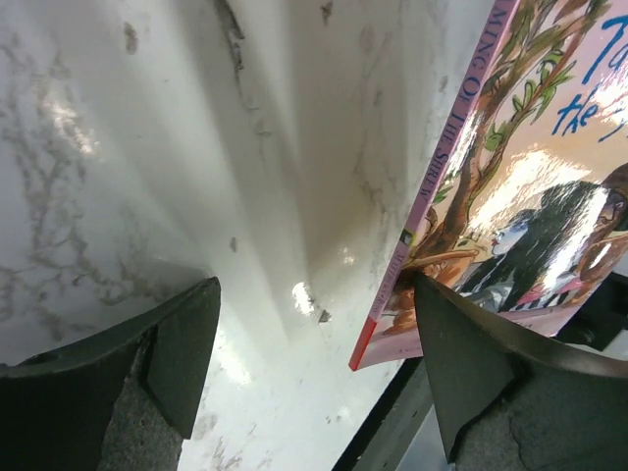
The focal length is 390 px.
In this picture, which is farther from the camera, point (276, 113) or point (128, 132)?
point (276, 113)

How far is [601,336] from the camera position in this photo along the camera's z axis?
0.40 meters

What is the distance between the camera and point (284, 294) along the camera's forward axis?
0.624 ft

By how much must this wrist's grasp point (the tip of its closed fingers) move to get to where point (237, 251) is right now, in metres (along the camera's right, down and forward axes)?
(-0.032, -0.012, 0.009)

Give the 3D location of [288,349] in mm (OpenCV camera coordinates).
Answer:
(-17, 61, 208)

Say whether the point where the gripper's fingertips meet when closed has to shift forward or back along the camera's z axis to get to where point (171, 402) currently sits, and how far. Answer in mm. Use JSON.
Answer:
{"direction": "back", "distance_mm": 50}

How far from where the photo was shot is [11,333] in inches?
4.04

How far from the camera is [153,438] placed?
0.295 ft

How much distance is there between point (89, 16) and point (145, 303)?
8.7cm

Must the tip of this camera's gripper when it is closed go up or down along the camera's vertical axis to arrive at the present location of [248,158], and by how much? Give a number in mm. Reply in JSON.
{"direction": "up", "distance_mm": 49}

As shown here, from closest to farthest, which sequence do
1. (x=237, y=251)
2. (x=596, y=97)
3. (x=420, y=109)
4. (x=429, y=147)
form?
(x=596, y=97), (x=237, y=251), (x=420, y=109), (x=429, y=147)

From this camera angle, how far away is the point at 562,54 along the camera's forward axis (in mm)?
109

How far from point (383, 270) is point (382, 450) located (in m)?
0.22

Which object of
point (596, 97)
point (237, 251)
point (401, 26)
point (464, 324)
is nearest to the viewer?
point (464, 324)

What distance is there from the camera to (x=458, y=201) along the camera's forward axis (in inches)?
5.06

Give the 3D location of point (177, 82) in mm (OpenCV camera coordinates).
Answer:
(-44, -48, 118)

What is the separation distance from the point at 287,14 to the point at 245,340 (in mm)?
138

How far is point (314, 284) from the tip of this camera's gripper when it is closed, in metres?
0.06

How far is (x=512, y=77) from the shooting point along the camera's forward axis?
4.20 inches

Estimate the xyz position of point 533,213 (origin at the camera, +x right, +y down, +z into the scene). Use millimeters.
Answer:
(84, -9, 149)

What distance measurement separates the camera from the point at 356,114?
0.633 ft

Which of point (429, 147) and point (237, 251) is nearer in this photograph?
point (237, 251)

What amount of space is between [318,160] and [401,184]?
90 millimetres

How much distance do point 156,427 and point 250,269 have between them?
0.08 m

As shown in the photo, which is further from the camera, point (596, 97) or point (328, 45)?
point (328, 45)

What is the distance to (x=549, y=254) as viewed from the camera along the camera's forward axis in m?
0.17

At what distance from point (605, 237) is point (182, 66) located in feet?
0.65
